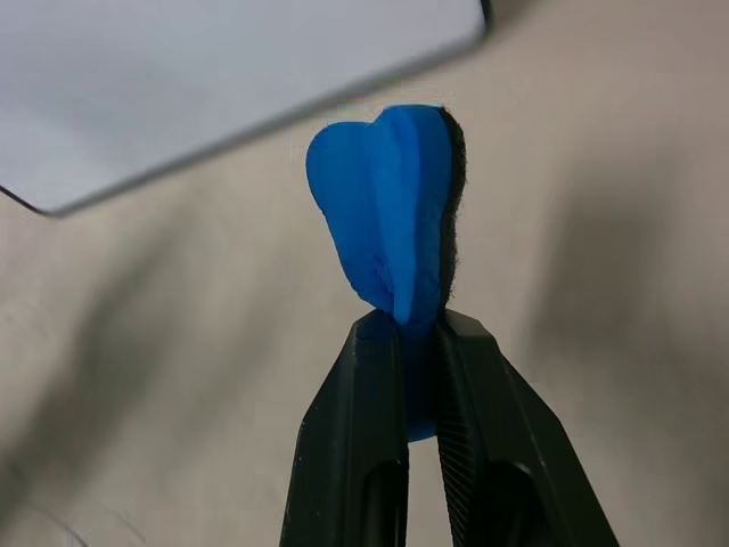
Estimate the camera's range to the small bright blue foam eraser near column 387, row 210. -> 8.4 cm
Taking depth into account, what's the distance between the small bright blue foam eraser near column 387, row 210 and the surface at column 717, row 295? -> 9.9 cm
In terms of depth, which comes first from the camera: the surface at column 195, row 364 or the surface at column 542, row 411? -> the surface at column 542, row 411
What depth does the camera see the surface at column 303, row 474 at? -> 6.0 cm
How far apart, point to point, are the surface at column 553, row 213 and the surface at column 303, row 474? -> 12.4 cm
